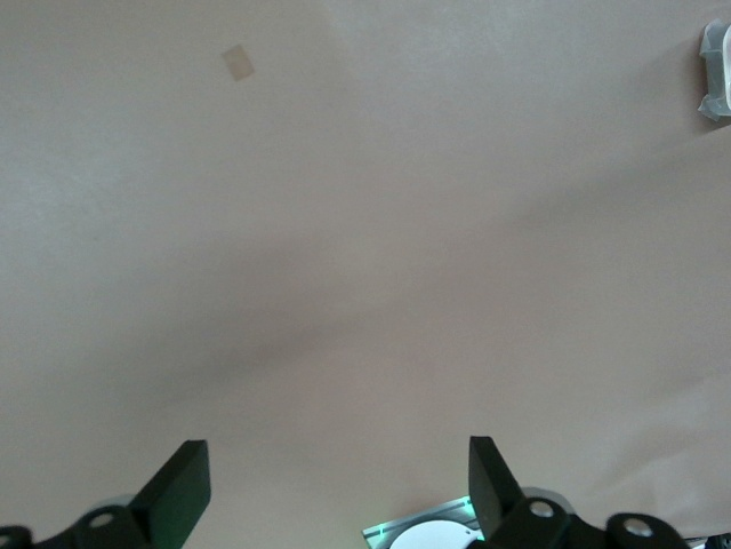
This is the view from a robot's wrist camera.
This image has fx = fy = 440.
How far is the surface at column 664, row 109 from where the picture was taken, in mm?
498
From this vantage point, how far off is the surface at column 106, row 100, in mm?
453
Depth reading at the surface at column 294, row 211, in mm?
503
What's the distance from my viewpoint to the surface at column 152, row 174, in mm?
479
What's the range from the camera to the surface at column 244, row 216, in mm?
501
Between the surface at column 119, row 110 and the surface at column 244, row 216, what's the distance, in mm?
165
